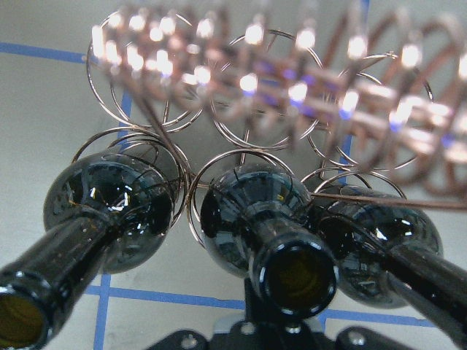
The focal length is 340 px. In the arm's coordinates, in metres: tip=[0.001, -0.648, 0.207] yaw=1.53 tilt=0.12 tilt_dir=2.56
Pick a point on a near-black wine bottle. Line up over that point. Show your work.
Near-black wine bottle: at (403, 249)
Spot straight below the gripper: (251, 275)
Offset right in the picture ≈ 0.077 m
Offset up in the picture ≈ 0.019 m
Picture right, in the arm's axes = (cos(yaw), sin(yaw)) = (cos(1.53), sin(1.53)) = (0.041, 0.999)
Picture up, in the arm's axes = (-sin(yaw), cos(yaw)) = (-0.999, 0.041)
Move = offset right × picture right + offset up × picture up = 0.077 × (0.041, 0.999) + 0.019 × (-0.999, 0.041) = (-0.016, 0.078) m
New position = tip + move = (0.001, -0.648) + (-0.016, 0.078) = (-0.015, -0.570) m
Distance to move = √((-0.016)² + 0.078²) = 0.080 m
Lined up before moving (within 0.02 m)? 0.080 ≥ 0.02, so no
